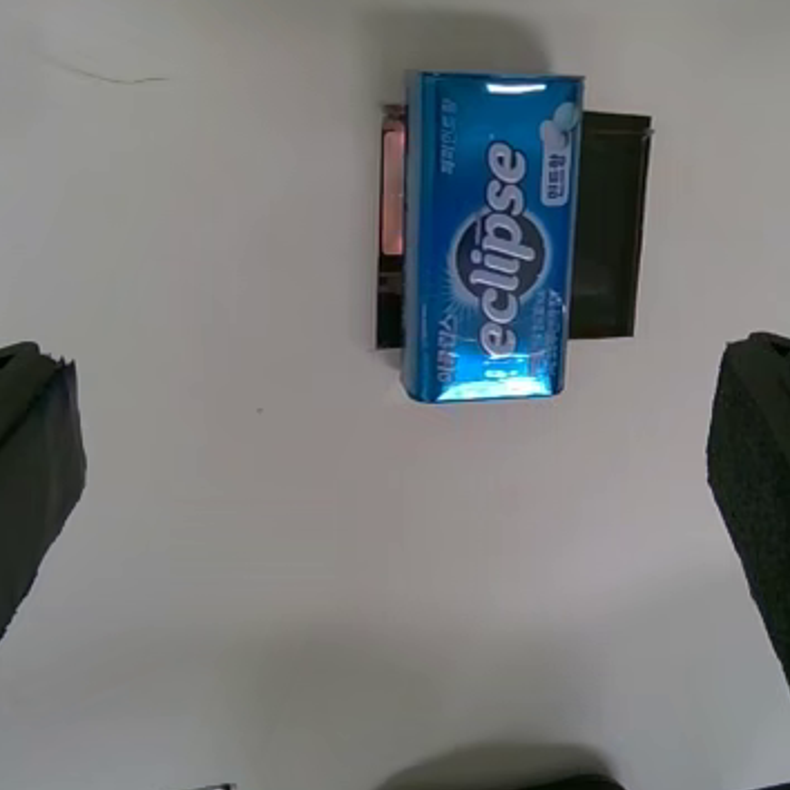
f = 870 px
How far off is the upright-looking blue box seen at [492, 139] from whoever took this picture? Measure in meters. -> about 0.193m
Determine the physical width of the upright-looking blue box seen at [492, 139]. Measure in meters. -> about 0.039m
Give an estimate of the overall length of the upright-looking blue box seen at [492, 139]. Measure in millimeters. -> about 74mm
